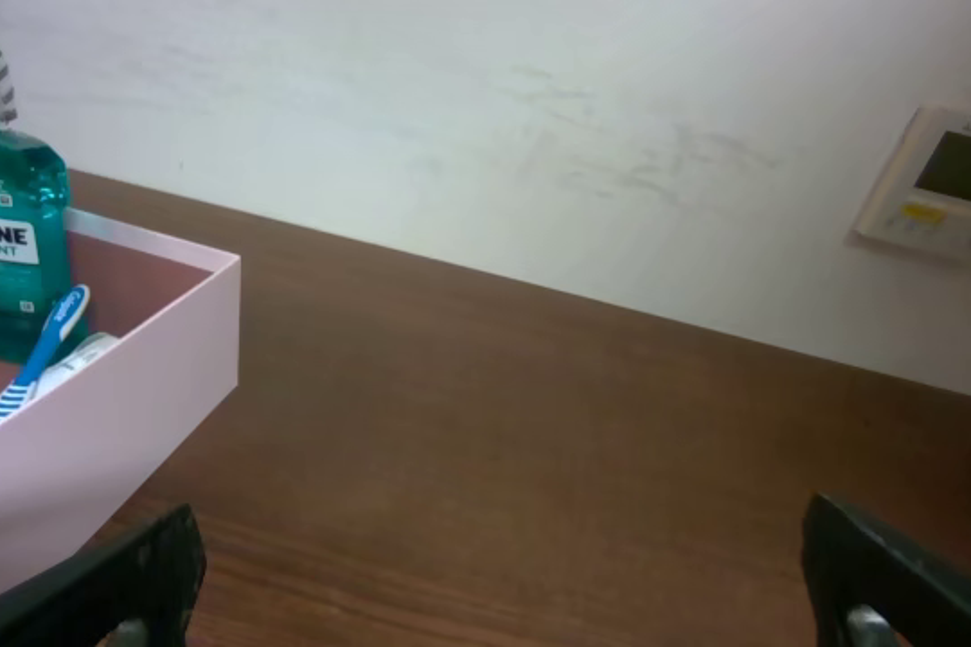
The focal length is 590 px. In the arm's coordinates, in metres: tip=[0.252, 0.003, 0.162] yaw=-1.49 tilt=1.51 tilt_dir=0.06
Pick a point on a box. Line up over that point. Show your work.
Box: pixel (17, 493)
Spot straight below the gripper: below the image
Error right in the image ≈ -0.151 m
Error up in the image ≈ 0.091 m
Image right, in the arm's axes = (cos(yaw), sin(yaw)) = (cos(-1.49), sin(-1.49)) = (0.081, -0.997)
Image up, in the arm's axes = (-sin(yaw), cos(yaw)) = (0.997, 0.081)
Move = error right · image right + error up · image up = -0.151 · (0.081, -0.997) + 0.091 · (0.997, 0.081) = (0.078, 0.158) m
Goal = tip + move = (0.252, 0.003) + (0.078, 0.158) = (0.330, 0.161) m
Length of the move = √(0.078² + 0.158²) = 0.176 m
Lined up before moving (within 0.02 m)? 0.176 ≥ 0.02, so no
